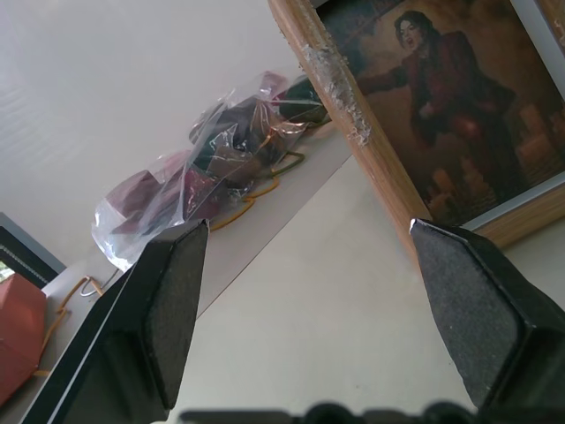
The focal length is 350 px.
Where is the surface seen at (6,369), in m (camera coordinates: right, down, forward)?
(-0.282, 0.160, 0.351)

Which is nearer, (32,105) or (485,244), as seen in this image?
(485,244)

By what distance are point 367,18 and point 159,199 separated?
0.350 metres

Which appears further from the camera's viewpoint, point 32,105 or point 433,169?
point 32,105

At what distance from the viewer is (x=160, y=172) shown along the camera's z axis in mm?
505

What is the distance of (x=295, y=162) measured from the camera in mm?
436

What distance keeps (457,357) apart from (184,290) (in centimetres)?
6.5

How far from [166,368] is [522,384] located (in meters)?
0.067

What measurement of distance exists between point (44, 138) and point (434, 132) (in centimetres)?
73.1

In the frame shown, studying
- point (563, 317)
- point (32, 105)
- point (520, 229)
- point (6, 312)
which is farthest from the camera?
point (32, 105)

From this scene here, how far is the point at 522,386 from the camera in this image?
6.3 centimetres

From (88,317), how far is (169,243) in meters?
0.022

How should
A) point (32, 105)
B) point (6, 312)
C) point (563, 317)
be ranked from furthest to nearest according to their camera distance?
1. point (32, 105)
2. point (6, 312)
3. point (563, 317)

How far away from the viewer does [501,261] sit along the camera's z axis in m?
0.073

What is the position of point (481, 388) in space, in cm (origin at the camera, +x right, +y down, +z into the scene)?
(4.1, 3.6, 7.1)

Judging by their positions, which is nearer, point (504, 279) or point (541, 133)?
point (504, 279)

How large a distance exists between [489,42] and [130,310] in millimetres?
198

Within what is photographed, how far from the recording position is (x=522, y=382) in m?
0.063

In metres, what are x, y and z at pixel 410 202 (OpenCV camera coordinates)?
(0.057, -0.005, 0.156)

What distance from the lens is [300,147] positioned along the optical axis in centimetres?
47.3

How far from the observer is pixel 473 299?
7.4 centimetres

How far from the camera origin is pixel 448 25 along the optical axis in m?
0.175

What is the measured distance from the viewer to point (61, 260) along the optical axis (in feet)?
2.492
